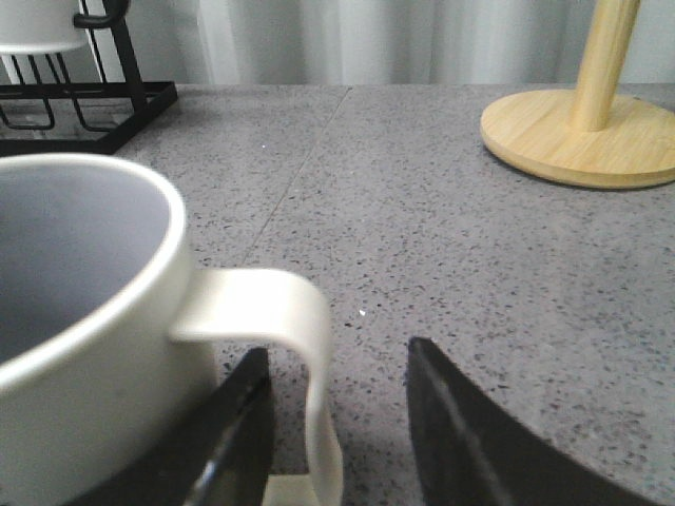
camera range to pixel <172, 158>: 0.356 m
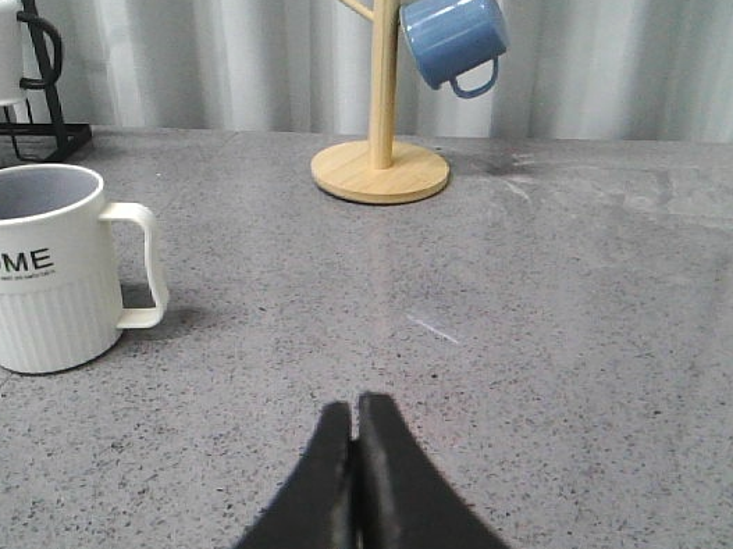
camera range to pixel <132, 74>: 0.751 m
